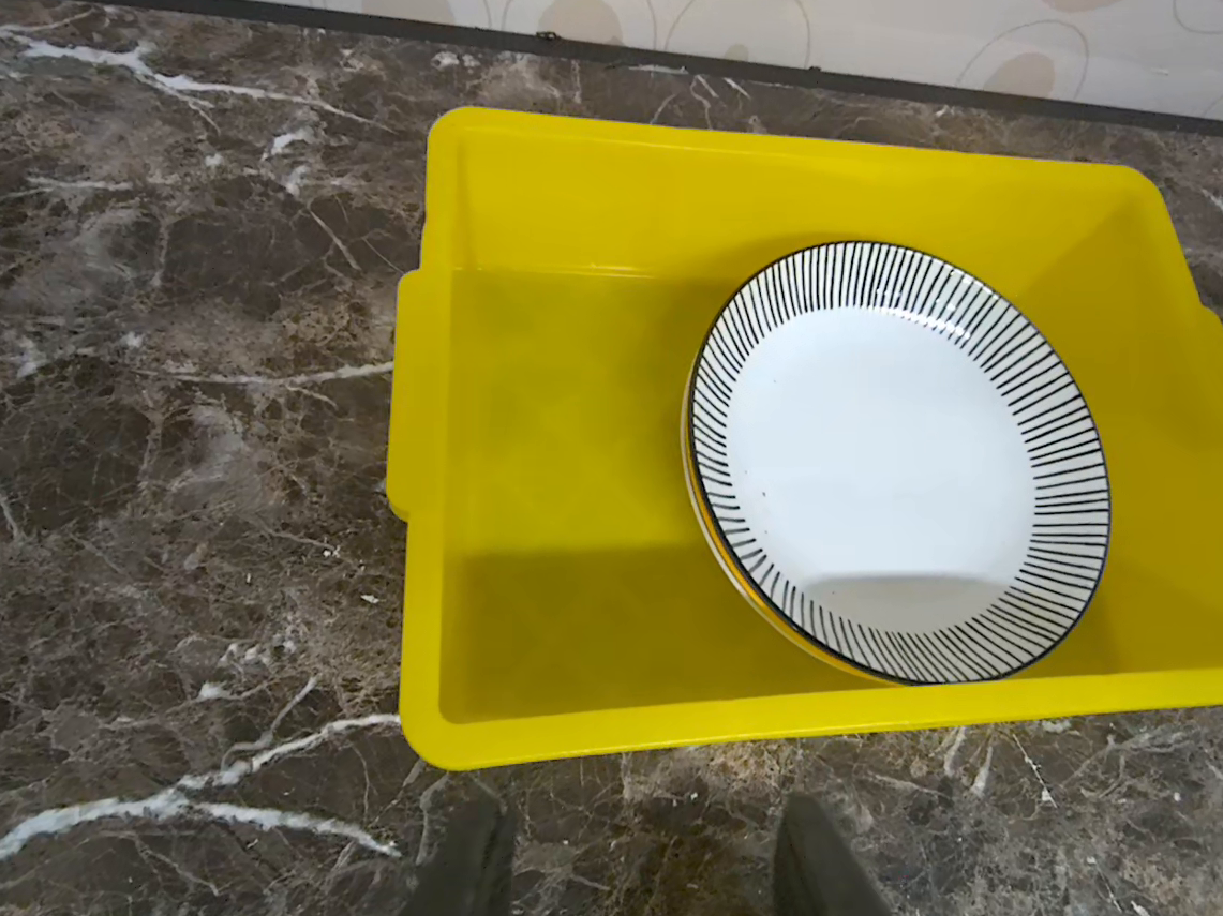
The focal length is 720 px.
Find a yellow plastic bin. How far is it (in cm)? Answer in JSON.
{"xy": [733, 180], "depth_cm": 34.4}
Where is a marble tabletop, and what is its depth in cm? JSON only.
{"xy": [10, 459], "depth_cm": 31.8}
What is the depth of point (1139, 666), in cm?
36.2
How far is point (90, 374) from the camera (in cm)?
33.8
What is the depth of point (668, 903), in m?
0.304
